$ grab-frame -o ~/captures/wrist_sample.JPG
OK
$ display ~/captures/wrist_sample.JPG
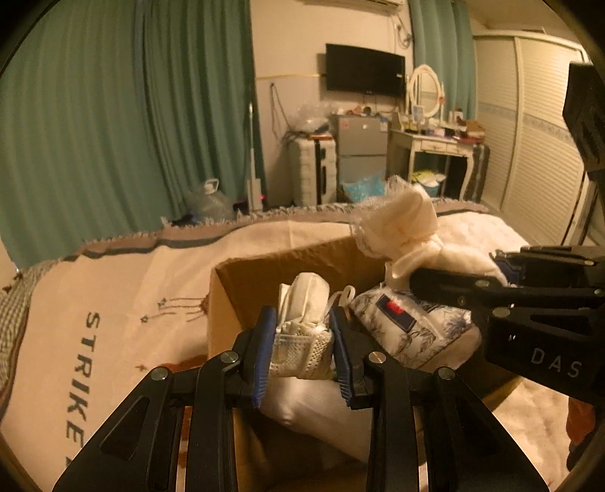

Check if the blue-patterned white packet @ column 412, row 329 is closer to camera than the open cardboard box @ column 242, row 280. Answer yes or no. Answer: yes
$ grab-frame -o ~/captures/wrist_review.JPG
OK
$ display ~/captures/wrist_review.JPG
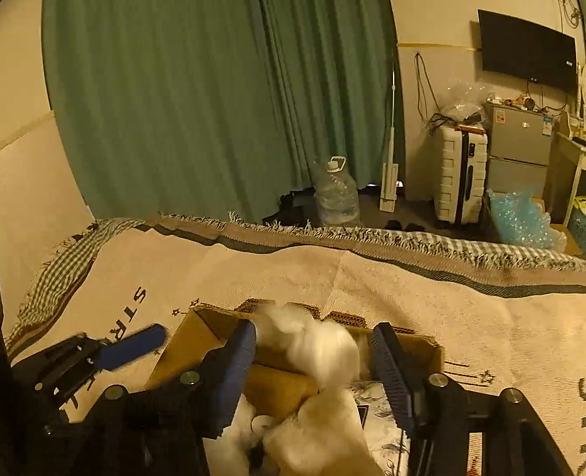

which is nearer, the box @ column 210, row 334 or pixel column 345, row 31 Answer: the box @ column 210, row 334
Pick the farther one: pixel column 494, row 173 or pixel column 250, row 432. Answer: pixel column 494, row 173
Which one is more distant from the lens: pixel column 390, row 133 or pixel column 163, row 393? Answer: pixel column 390, row 133
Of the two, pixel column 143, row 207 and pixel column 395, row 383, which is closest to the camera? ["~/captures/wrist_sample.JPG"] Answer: pixel column 395, row 383
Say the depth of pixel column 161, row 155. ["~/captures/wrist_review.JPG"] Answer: 111.9 cm
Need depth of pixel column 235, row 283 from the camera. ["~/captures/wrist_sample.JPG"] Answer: 20.1 cm
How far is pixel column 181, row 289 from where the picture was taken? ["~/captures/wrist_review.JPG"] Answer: 42.5 cm
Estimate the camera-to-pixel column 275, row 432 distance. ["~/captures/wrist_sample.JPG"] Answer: 16.7 cm
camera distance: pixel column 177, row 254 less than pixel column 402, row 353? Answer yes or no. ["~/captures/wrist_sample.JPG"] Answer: no
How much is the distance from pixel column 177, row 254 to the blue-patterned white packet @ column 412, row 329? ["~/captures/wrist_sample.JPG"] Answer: 37.2 cm
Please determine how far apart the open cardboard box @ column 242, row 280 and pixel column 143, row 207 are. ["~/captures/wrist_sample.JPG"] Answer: 163.7 cm
